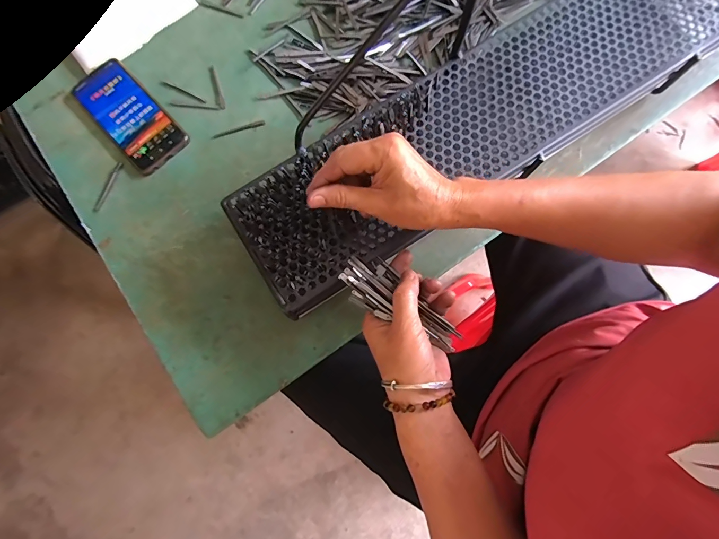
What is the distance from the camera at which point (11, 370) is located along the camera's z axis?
0.979 meters

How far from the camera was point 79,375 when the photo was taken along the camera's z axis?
980mm

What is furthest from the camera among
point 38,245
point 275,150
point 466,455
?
point 38,245

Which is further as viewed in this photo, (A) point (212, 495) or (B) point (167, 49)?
(A) point (212, 495)

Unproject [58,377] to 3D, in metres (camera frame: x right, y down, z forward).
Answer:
(-0.817, 0.294, 0.979)

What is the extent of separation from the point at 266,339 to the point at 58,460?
0.985 m

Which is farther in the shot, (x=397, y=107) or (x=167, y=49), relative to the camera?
(x=167, y=49)

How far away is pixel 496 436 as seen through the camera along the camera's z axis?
0.358m

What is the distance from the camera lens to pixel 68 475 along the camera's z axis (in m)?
0.956

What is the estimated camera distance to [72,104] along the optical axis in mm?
480

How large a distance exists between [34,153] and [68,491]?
37.21 inches

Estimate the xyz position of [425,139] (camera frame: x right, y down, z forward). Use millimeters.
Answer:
(70, -138, 384)

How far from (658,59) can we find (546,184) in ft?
0.820

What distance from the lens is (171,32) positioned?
50.2 cm

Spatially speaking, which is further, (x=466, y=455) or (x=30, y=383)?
(x=30, y=383)

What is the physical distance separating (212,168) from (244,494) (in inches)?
34.64

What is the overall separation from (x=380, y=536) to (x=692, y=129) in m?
1.497

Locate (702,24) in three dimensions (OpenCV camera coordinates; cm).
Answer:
(38.4, -27.5, 40.5)

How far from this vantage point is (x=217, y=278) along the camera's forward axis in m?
0.427

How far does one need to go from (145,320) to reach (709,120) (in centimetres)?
159.9

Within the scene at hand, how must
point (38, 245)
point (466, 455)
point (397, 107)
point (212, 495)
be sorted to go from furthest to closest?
point (38, 245)
point (212, 495)
point (397, 107)
point (466, 455)

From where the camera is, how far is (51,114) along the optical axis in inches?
18.95

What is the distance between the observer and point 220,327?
41.7cm
